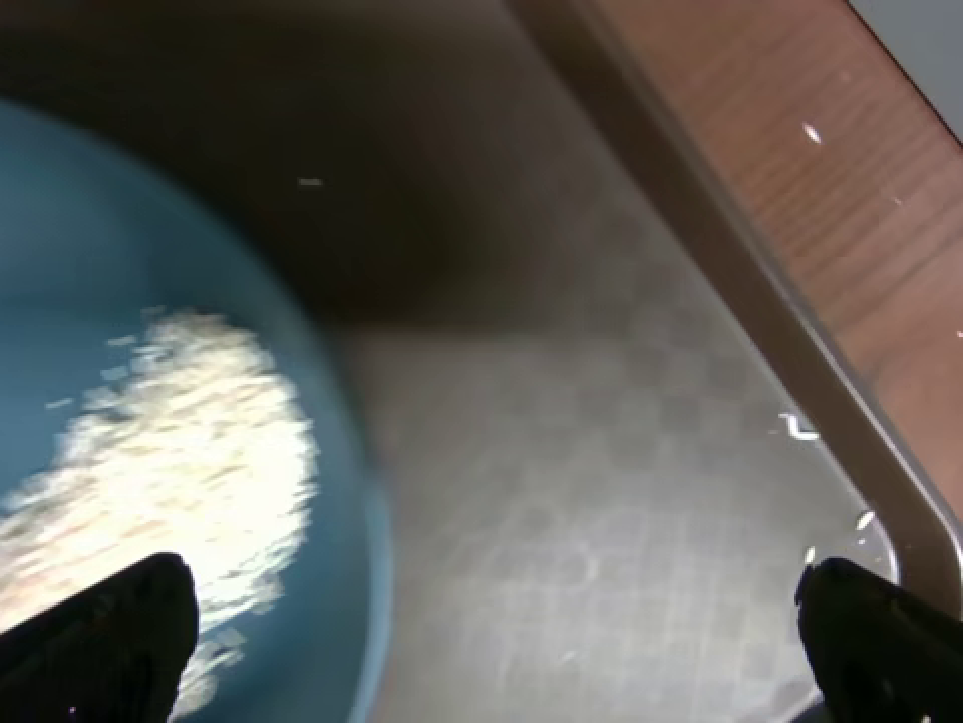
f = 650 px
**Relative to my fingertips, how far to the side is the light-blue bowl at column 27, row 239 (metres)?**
0.128 metres left or so.

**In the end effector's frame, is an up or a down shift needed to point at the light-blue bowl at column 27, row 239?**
Go up.

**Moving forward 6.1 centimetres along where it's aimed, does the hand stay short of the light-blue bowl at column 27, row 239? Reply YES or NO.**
YES

